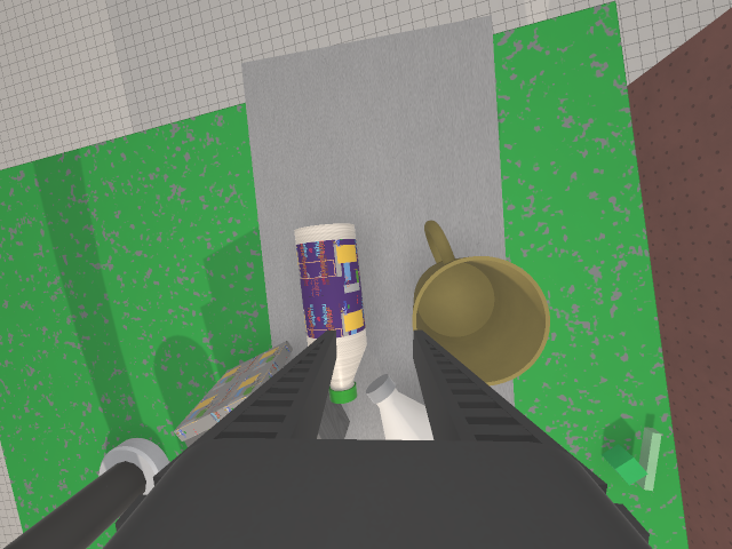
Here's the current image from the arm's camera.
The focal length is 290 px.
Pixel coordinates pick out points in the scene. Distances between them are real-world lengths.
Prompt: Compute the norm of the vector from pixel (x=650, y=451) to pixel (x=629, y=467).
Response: approx. 3.0 centimetres

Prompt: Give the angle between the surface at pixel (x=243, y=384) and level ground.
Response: approx. 79°

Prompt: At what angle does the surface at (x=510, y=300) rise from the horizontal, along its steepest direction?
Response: approx. 88°

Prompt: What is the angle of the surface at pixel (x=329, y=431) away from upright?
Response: approx. 0°

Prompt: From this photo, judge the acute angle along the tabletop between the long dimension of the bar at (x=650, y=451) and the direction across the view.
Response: approx. 86°

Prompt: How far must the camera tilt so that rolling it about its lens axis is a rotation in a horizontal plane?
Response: approx. 9°

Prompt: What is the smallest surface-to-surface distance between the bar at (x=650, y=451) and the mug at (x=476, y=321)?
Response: approx. 19.3 centimetres

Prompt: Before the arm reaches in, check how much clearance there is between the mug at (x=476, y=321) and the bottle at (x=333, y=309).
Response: approx. 5.2 centimetres

